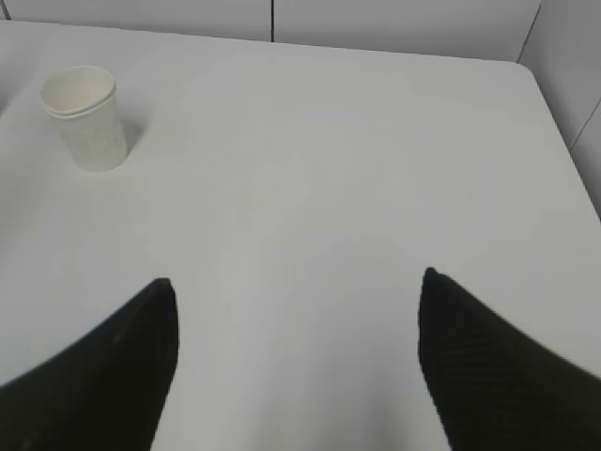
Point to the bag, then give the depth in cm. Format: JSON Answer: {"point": null, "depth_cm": null}
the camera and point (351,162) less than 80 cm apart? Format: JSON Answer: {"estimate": true}
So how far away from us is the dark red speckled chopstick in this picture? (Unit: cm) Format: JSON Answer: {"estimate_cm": null}
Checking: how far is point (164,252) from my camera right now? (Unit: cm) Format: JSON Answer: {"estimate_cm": 42.7}
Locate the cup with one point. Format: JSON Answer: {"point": [85, 116]}
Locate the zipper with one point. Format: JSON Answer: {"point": null}
